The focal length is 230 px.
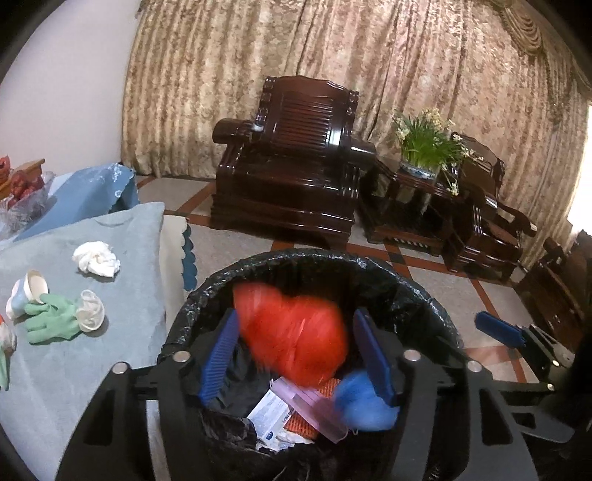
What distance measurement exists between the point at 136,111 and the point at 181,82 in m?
0.575

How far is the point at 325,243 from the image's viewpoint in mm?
1323

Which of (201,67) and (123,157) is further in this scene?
(123,157)

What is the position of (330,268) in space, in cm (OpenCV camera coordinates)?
(4.9, 2.4, 32.1)

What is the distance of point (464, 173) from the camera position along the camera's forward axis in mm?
1303

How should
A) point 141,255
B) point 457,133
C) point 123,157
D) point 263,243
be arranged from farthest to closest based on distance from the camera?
1. point 123,157
2. point 457,133
3. point 263,243
4. point 141,255

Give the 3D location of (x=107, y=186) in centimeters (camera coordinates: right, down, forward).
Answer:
(-67.4, -23.4, 57.3)

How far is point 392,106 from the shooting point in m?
1.351

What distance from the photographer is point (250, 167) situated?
1.184 m

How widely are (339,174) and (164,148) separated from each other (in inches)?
65.79

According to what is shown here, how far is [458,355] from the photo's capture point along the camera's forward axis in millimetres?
99

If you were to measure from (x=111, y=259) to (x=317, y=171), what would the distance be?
1277mm

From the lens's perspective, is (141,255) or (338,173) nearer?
(141,255)

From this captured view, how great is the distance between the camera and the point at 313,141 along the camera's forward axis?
1.472 meters

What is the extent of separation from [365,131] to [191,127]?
4.896 ft

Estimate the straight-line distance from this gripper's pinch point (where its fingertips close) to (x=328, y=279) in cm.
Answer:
20.2

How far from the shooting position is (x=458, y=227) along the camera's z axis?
4.305ft

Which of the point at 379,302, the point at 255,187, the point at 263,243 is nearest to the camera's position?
the point at 379,302

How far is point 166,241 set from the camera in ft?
1.146

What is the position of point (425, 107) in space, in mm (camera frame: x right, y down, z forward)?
(1052, -1172, 1347)

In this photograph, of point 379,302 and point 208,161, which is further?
point 208,161

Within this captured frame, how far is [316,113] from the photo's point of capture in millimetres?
1403

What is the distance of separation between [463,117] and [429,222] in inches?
41.67

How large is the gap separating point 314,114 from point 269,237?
950mm

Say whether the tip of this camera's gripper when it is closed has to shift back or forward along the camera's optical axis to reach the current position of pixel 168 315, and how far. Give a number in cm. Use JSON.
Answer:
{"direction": "forward", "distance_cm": 9.0}

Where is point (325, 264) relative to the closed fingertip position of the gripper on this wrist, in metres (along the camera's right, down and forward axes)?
(0.042, -0.016, 0.189)

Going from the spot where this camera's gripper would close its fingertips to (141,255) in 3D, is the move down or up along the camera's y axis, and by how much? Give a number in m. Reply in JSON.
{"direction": "up", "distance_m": 0.030}
